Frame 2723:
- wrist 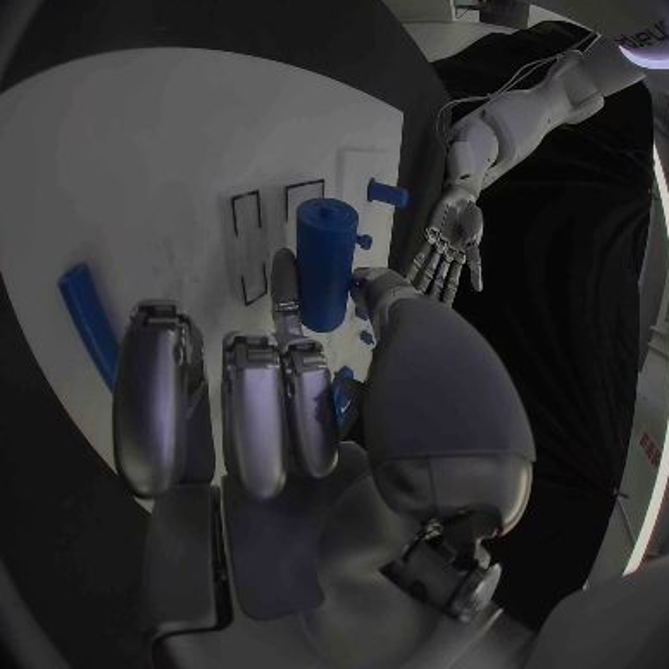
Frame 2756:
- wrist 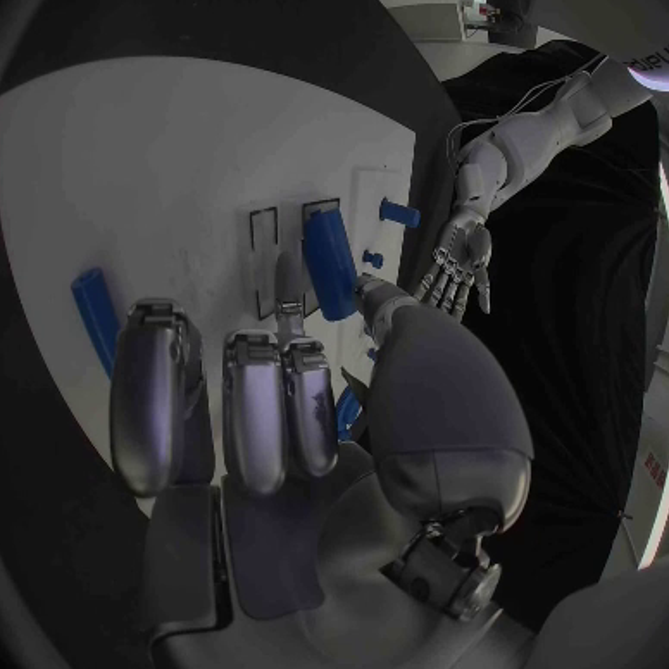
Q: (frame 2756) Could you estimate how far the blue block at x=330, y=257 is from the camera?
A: About 14.3 cm
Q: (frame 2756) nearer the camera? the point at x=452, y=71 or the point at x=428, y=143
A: The point at x=428, y=143
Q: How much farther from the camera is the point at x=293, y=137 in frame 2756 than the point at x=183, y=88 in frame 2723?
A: 5.5 cm
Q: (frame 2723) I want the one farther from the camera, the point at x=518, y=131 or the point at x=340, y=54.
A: The point at x=518, y=131
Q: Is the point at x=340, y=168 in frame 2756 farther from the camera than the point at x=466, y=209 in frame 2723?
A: No
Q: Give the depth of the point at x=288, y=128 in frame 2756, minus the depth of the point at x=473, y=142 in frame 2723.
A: -18.3 cm
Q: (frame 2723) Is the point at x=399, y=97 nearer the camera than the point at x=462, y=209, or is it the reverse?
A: The point at x=399, y=97
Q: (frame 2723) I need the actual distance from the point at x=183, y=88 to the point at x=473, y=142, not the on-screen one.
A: About 43.1 cm
